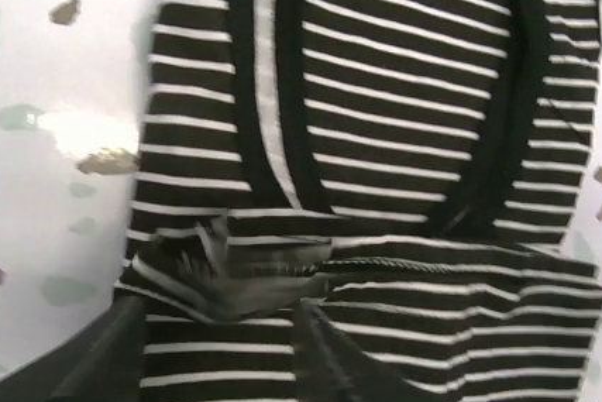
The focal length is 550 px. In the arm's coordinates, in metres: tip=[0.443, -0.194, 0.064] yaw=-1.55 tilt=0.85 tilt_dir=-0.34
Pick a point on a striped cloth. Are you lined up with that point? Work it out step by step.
Striped cloth: pixel (402, 130)
Going straight down, the gripper lands at: (189, 294)
Offset right in the image ≈ 0.095 m
Offset up in the image ≈ 0.056 m
Image right, in the arm's axes = (cos(yaw), sin(yaw)) = (cos(-1.55), sin(-1.55)) = (0.021, -1.000)
Image up, in the arm's axes = (-sin(yaw), cos(yaw)) = (1.000, 0.021)
Move = offset right * image right + offset up * image up = 0.095 * (0.021, -1.000) + 0.056 * (1.000, 0.021) = (0.058, -0.094) m
New position = tip + move = (0.443, -0.194) + (0.058, -0.094) = (0.501, -0.288) m
Distance to move = sqrt(0.058^2 + (-0.094)^2) = 0.110 m
Lined up (within 0.02 m)? 0.110 >= 0.02, so no
